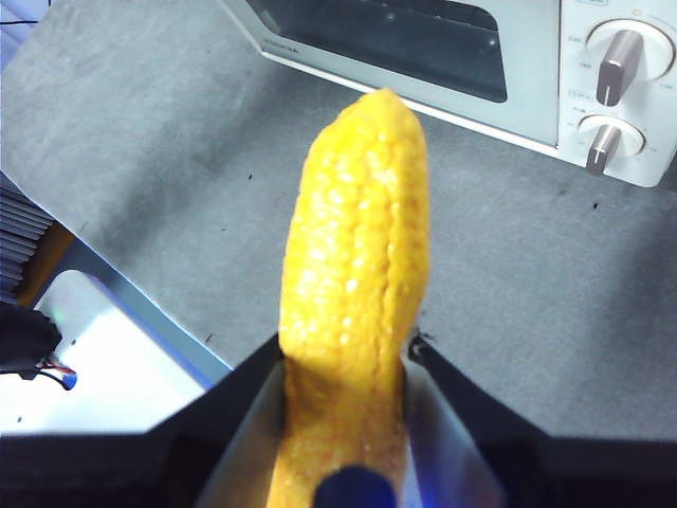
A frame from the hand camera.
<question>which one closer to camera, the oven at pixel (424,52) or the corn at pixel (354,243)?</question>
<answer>The corn</answer>
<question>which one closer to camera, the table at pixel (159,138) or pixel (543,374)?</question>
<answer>Pixel (543,374)</answer>
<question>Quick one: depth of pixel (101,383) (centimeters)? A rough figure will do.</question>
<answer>46 centimeters</answer>
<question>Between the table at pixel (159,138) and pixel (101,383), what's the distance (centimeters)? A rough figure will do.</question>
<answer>27 centimeters</answer>
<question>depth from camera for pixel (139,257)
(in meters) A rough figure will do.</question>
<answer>0.49 meters</answer>
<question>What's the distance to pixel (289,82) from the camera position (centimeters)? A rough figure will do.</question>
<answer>49 centimeters</answer>
